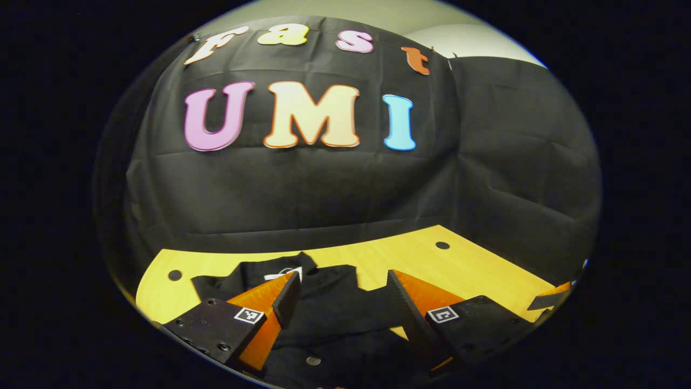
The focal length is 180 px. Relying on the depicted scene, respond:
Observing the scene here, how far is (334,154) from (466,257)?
1.784ft

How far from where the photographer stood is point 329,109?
0.500 meters

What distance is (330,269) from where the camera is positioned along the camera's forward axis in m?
0.382

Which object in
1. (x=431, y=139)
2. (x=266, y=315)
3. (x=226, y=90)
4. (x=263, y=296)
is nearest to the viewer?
(x=266, y=315)

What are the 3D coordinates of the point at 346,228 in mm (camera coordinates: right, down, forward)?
(5, 137, 631)

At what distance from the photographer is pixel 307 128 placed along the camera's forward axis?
499 mm

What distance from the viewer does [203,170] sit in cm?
43.4

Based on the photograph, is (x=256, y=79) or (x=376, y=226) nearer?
(x=256, y=79)

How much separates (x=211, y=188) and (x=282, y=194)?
0.880 feet

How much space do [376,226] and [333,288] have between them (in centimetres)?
38.3

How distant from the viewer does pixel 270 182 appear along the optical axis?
0.511 m

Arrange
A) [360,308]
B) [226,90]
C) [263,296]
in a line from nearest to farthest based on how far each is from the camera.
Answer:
[263,296]
[360,308]
[226,90]

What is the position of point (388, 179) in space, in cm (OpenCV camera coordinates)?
(16.1, -7.4, 62.0)

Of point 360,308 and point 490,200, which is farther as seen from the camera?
point 490,200

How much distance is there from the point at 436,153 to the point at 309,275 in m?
0.696

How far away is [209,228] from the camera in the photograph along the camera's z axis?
1.595 ft

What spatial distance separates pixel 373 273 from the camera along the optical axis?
14.59 inches

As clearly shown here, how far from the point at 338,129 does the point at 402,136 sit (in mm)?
250

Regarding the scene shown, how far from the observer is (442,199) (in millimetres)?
706

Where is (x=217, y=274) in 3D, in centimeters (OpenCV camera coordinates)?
(-32.5, 22.4, 30.1)

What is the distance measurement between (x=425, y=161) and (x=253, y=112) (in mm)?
674

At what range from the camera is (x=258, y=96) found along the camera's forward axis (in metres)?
0.415

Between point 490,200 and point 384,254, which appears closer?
point 384,254
